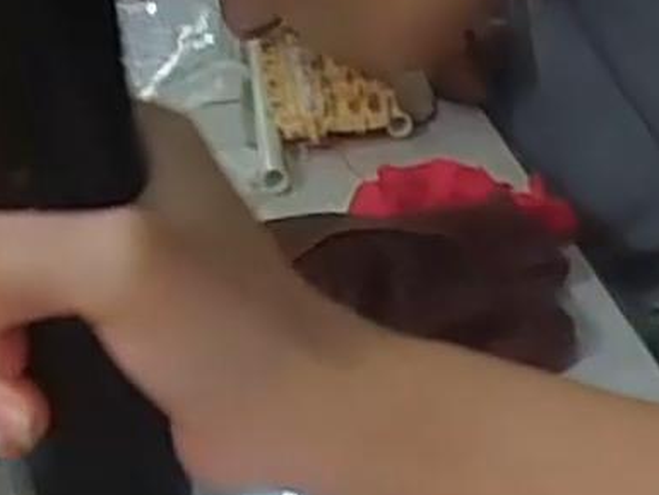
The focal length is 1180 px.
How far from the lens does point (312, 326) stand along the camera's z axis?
256 millimetres

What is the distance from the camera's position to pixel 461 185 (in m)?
0.743

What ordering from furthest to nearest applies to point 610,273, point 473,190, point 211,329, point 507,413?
point 610,273 > point 473,190 > point 507,413 > point 211,329

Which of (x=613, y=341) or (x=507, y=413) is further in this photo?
(x=613, y=341)

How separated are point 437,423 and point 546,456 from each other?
2.8 centimetres

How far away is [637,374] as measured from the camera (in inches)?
23.48

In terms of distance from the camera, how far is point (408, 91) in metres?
1.019

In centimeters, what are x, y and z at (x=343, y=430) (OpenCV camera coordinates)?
(0.3, 4.0, 25.9)

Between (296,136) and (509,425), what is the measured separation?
733 millimetres

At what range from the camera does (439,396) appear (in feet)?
0.868

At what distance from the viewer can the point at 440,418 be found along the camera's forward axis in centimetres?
26.4

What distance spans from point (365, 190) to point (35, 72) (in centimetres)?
51.7

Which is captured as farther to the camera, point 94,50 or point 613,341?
point 613,341

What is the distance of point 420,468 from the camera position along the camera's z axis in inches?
10.40

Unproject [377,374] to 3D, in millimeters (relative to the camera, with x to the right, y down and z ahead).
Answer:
(11, 28, 260)

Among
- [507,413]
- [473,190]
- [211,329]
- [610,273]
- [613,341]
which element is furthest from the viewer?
[610,273]

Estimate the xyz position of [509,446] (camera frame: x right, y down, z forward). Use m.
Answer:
(0.041, 0.045, 0.269)

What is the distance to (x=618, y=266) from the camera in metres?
0.948

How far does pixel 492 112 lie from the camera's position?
41.18 inches

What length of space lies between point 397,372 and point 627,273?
2.356ft

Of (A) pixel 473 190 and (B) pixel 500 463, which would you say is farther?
(A) pixel 473 190

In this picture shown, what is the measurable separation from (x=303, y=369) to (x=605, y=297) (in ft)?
1.471

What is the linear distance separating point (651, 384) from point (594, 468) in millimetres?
338
